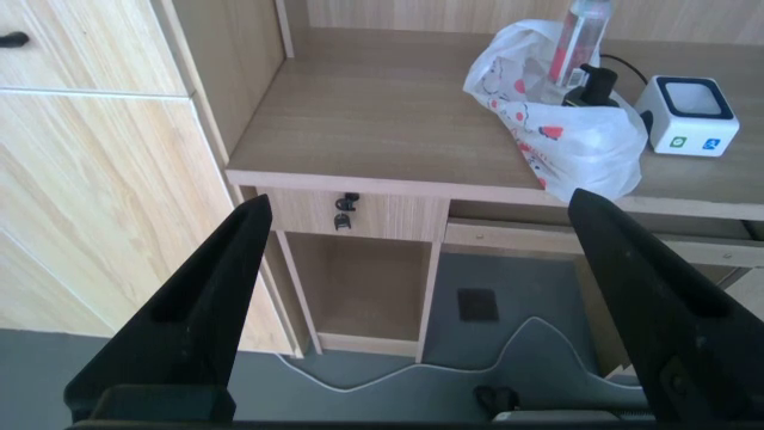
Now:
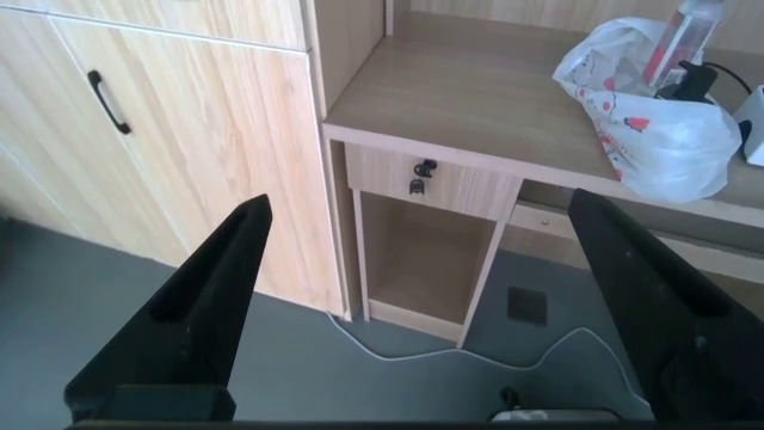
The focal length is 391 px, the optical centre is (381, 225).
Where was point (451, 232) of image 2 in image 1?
[392, 245]
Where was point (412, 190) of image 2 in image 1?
[338, 225]
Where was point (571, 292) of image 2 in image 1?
[516, 283]
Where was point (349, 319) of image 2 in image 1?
[300, 356]
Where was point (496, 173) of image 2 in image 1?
[421, 198]
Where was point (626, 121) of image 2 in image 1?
[540, 130]
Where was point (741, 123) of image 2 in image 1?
[643, 114]
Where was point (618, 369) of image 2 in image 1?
[571, 352]
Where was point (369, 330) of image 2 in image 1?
[324, 363]
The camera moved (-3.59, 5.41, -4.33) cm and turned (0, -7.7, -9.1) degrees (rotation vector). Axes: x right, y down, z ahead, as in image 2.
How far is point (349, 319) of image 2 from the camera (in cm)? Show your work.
Same point in image 1: (300, 356)
Lens distortion: small
Without the rotation = (300, 356) rotated by (0, 7.7, 9.1) degrees = (334, 343)
Disparity in y = 343 − 319 = 24 px
Pixels from centre = 343 − 225 = 118 px
Depth = (focal length × move down − pixels from centre × move ahead) / disparity = (391 × 5.41 − 118 × (-4.33)) / 24 = (2115.31 − (-510.94)) / 24 = 2626.25 / 24 = 109.4 cm
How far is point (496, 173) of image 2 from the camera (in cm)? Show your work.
Same point in image 1: (421, 198)
Lens distortion: small
Without the rotation = (421, 198) rotated by (0, 7.7, 9.1) degrees = (479, 208)
Disparity in y = 208 − 173 = 35 px
Pixels from centre = 208 − 225 = -17 px
Depth = (focal length × move down − pixels from centre × move ahead) / disparity = (391 × 5.41 − (-17) × (-4.33)) / 35 = (2115.31 − 73.61) / 35 = 2041.7 / 35 = 58.3 cm
